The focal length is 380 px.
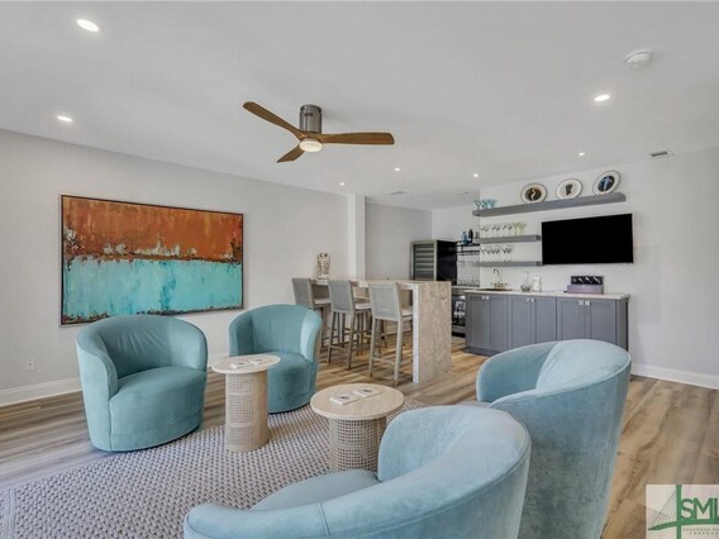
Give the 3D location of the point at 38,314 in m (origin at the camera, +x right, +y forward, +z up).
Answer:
(-3.13, 3.79, -0.44)

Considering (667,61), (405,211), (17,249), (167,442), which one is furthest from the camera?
(405,211)

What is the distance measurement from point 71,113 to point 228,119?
1269mm

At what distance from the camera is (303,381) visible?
336 centimetres

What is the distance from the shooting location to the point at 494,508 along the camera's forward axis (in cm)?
78

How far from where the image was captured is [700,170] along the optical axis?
3.97 metres

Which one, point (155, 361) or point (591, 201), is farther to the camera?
point (591, 201)

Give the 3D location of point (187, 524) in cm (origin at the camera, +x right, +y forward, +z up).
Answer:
(-39, 87, -58)

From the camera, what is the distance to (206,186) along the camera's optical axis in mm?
4955

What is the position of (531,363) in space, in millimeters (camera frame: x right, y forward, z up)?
(974, 2109, -534)

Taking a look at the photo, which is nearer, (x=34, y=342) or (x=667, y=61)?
(x=667, y=61)

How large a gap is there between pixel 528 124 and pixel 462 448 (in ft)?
10.6

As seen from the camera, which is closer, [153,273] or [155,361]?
[155,361]

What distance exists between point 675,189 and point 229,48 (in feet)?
15.5

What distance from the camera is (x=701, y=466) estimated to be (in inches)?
93.0

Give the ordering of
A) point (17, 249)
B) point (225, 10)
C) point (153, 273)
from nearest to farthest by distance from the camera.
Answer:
point (225, 10)
point (17, 249)
point (153, 273)

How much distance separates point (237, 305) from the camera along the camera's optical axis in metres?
5.17

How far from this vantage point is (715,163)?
387 cm

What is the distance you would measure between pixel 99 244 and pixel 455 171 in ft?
13.9

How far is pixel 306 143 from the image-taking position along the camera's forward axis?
292 cm

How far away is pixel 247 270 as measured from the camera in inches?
209

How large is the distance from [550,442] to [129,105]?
142 inches

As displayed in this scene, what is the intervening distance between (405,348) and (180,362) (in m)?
3.35
